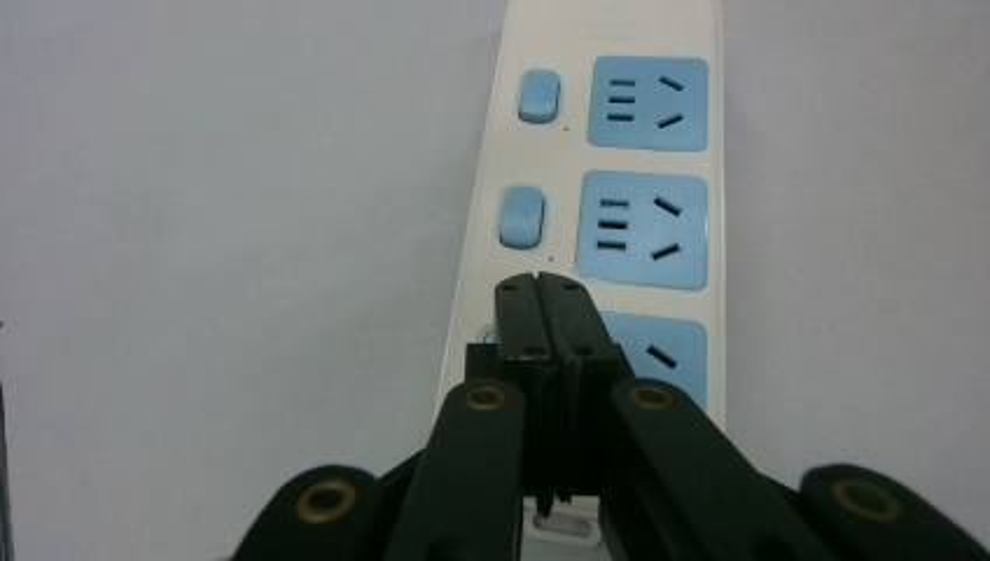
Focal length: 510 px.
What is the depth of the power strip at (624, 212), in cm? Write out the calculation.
Real size ≈ 7.0 cm
Edges: (470, 212), (722, 212)
Size in the image = 722 - 470 = 252 px
Distance = focal length × real size / size in the image = 510 × 7.0 / 252 = 14.2 cm
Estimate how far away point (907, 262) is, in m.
0.16
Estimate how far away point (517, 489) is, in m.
0.06
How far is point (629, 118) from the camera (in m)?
0.15
